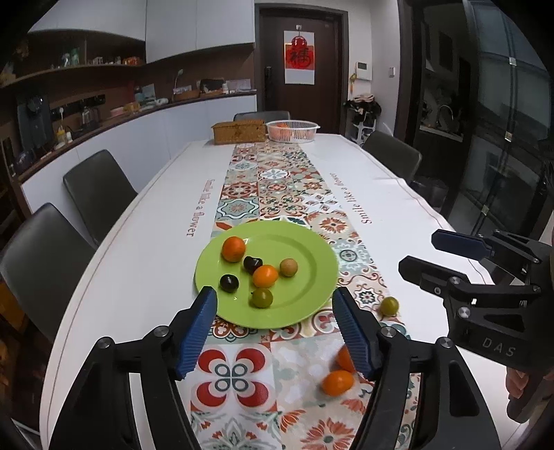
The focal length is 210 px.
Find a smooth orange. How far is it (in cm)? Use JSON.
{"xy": [264, 275], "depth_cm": 29.2}
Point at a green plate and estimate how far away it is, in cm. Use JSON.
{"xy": [298, 296], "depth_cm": 28.8}
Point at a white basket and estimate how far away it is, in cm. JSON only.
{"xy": [298, 132], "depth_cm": 88.3}
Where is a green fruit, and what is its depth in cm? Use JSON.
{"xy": [262, 297], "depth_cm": 26.7}
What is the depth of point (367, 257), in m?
0.35
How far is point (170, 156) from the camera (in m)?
1.80
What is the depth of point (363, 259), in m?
0.35
